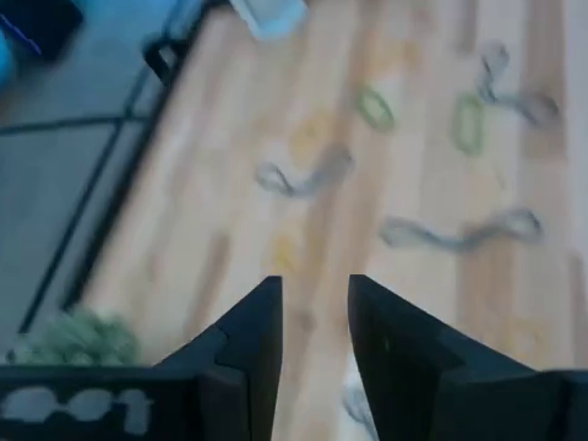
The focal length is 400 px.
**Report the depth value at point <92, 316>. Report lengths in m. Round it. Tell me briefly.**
I'd estimate 0.40 meters.

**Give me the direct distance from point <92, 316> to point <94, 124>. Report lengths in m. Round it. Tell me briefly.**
~2.34 meters

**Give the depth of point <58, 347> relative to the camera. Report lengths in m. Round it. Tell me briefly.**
Its depth is about 0.37 meters.

